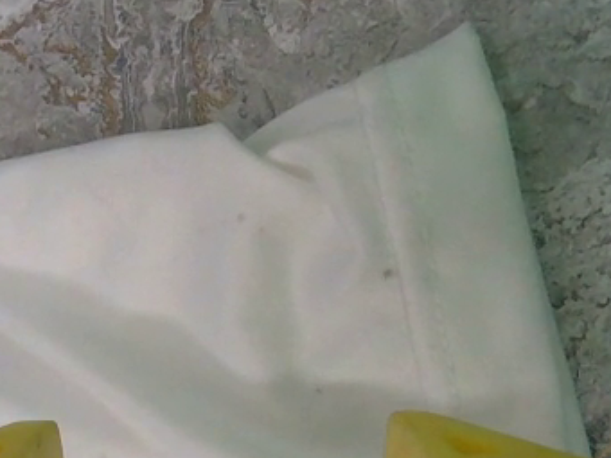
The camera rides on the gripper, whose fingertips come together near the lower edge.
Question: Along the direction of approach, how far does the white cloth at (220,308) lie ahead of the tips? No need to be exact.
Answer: 6 cm

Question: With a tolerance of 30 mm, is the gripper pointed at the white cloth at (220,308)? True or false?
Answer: True

